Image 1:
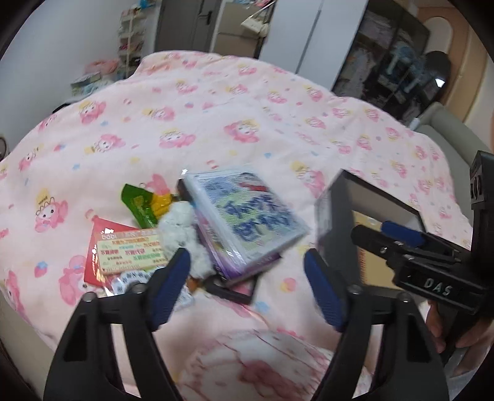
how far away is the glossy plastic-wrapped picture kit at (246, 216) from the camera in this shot 27.9 centimetres
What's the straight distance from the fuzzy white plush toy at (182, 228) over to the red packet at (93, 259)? 13.2 centimetres
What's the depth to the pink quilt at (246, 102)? 56.2 centimetres
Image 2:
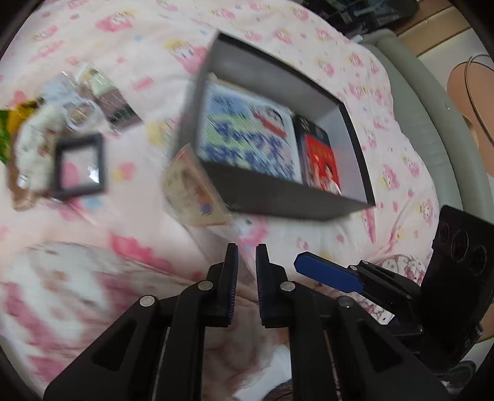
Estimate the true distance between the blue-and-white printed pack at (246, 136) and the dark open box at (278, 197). 9.8 centimetres
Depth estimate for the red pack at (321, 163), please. 31.2 centimetres
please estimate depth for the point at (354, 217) 34.9 centimetres
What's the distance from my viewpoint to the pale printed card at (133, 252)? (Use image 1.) 19.7 centimetres
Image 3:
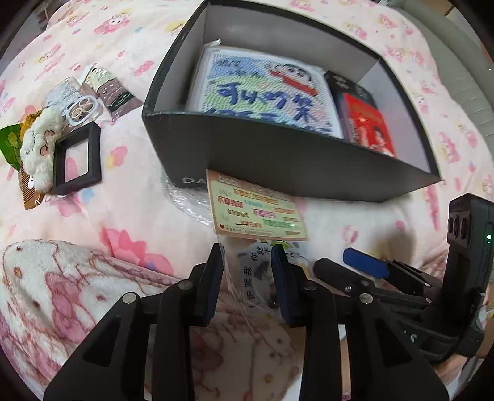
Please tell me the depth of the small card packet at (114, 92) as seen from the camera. 18.0 centimetres
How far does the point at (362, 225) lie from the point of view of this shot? 19.8 centimetres
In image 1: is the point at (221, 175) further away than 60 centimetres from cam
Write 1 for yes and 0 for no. 0
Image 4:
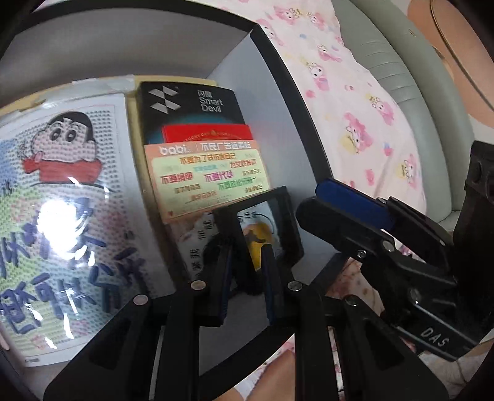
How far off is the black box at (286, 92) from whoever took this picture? 13.8 centimetres
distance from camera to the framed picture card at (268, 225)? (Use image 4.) 16.6 centimetres
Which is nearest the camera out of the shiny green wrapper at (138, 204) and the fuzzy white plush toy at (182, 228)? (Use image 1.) The fuzzy white plush toy
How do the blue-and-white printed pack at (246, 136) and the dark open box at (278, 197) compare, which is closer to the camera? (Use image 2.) The dark open box
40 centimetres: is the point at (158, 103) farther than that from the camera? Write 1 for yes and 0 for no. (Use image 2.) 0
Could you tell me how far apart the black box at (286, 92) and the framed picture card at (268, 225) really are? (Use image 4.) 11.6 centimetres
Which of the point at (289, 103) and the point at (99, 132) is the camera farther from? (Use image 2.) The point at (289, 103)
